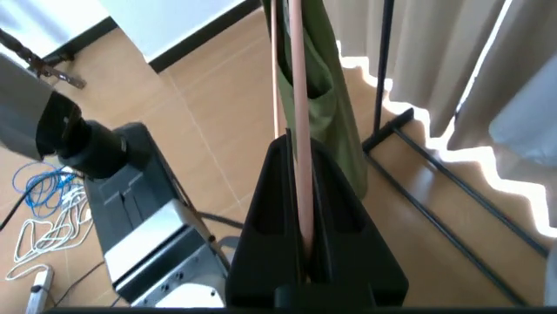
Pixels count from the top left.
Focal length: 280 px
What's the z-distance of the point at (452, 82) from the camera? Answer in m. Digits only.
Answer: 0.859
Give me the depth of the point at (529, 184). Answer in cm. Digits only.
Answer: 94.3
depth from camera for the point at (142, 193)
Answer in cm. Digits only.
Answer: 45.7
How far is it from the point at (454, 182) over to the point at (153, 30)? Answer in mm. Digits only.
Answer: 1734
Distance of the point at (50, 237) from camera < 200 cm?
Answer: yes
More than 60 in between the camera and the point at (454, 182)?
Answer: no
